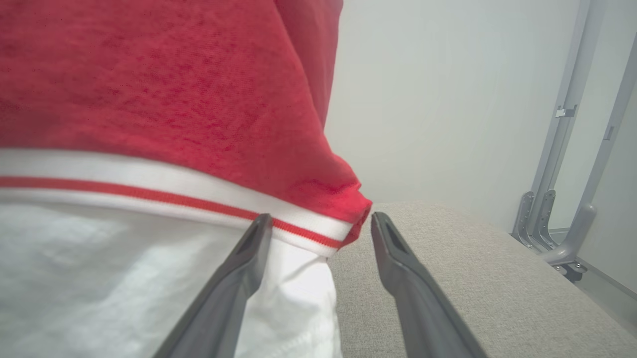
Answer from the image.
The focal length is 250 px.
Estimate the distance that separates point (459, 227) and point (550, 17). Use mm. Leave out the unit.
630
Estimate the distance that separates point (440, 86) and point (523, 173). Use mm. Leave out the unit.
382
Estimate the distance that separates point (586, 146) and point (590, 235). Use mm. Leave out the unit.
246
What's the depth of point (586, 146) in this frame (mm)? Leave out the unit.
642
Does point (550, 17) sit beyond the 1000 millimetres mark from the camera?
no
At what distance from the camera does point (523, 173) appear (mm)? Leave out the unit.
725
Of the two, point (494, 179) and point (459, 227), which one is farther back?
point (494, 179)
